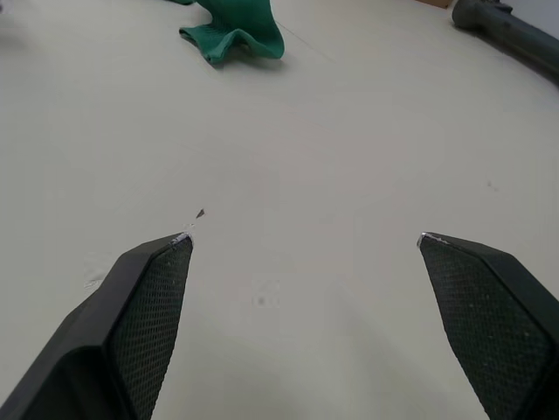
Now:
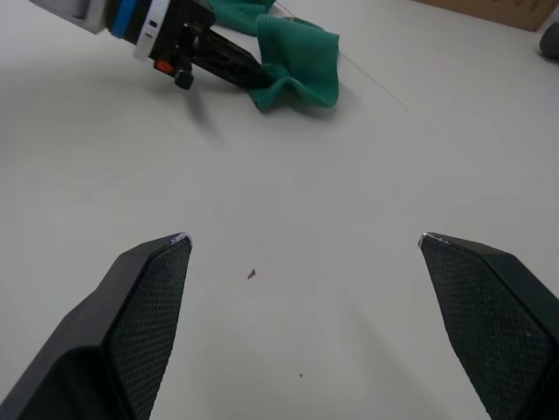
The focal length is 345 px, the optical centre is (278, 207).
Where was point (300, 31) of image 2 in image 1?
out of view
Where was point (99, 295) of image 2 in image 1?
on the gripper
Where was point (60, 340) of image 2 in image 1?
on the gripper
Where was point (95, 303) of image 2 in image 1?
on the gripper
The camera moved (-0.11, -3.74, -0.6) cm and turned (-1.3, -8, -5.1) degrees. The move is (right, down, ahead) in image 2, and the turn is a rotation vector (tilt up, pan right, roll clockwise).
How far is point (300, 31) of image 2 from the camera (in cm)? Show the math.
In image 1: out of view, so can't triangulate
Estimated depth ≈ 30.8 cm
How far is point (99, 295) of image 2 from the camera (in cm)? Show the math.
In image 1: it moves with the camera, so can't triangulate
Estimated depth ≈ 6.5 cm
